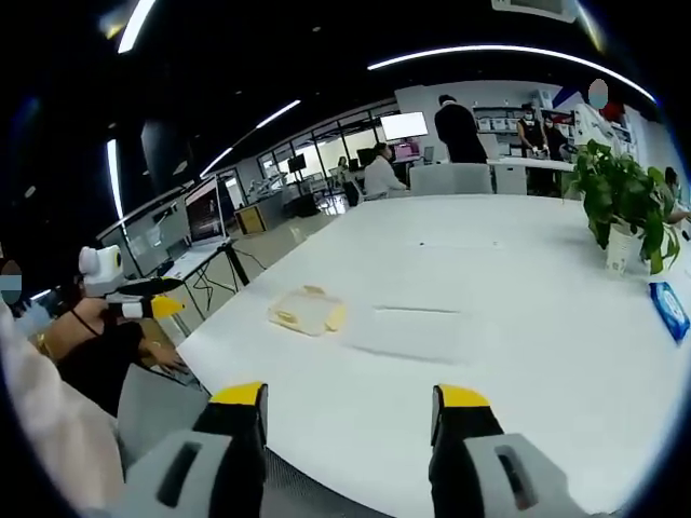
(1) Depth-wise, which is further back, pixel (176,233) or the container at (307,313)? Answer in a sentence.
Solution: Between pixel (176,233) and the container at (307,313), the one lying at greater depth is pixel (176,233).
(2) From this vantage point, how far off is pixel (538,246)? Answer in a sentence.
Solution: From the lens, pixel (538,246) is about 0.43 m away.
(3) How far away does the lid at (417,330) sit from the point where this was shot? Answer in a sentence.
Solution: The distance between the lens and the lid at (417,330) is 0.35 m.
